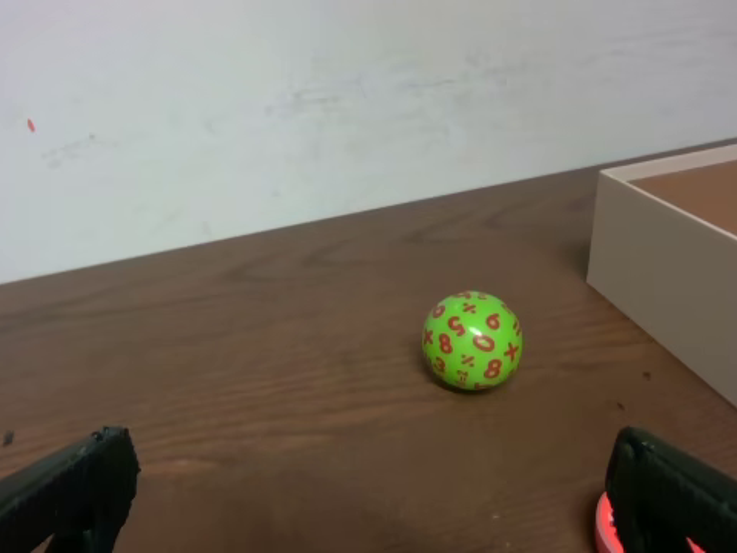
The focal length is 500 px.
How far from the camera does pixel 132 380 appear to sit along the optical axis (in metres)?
0.397

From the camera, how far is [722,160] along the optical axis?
419 millimetres

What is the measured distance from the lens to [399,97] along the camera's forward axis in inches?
22.38

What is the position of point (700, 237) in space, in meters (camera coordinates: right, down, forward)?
(0.202, -0.024, 0.303)

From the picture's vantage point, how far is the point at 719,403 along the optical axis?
0.310 meters

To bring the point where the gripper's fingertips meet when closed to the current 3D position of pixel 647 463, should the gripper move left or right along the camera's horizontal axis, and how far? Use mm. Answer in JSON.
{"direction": "right", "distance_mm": 48}

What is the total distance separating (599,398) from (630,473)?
26.4cm

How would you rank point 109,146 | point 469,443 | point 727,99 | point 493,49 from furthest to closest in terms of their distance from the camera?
point 727,99 → point 493,49 → point 109,146 → point 469,443

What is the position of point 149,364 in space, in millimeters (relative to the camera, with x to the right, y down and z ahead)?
(-182, 73, 411)

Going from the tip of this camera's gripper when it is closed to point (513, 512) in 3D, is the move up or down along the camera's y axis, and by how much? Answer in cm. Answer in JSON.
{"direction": "down", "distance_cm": 9.2}

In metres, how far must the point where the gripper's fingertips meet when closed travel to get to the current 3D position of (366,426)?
0.242

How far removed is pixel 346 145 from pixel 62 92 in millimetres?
298

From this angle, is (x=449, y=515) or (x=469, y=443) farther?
(x=469, y=443)

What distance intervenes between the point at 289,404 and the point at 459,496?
0.135 meters

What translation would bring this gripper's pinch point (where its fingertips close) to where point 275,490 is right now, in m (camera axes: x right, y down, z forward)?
(-0.053, 0.092, 0.197)

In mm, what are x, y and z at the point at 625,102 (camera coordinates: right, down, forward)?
(325, -221, 631)

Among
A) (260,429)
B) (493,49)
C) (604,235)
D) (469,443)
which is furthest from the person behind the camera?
(493,49)

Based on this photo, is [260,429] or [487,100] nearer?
[260,429]

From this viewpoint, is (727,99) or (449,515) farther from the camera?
(727,99)

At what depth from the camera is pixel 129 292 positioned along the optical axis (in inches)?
20.53

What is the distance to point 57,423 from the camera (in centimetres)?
36.4

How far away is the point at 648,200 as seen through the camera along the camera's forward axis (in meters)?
0.341

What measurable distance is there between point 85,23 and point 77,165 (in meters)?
0.142

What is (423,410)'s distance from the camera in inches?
13.17

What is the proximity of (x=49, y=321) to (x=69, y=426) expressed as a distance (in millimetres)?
175

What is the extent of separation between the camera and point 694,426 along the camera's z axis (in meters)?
0.298
